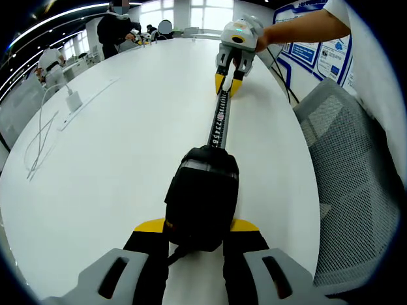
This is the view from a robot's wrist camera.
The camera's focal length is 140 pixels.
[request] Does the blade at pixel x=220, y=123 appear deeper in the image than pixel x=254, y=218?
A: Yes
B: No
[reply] A
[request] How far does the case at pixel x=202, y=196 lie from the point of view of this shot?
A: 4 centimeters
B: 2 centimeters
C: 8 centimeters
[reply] C
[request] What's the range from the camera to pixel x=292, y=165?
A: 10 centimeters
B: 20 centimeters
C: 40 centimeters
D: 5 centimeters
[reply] B
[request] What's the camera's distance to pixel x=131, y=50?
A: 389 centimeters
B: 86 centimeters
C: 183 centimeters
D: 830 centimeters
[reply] B
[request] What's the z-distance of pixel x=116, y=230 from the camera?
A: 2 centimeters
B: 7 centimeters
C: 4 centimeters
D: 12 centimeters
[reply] D
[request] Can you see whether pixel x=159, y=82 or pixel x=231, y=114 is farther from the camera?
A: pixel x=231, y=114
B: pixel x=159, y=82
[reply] B
